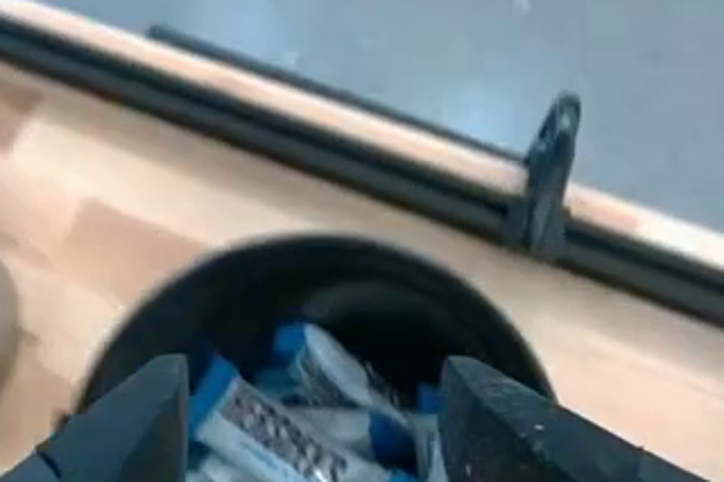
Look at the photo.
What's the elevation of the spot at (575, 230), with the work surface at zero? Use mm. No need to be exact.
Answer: 18
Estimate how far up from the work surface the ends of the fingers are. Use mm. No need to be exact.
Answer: 226
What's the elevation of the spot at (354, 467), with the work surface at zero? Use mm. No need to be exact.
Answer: 55
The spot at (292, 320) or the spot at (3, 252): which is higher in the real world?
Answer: spot at (292, 320)
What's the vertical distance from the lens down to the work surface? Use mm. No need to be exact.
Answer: 336
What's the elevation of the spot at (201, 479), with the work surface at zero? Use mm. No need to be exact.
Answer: 52
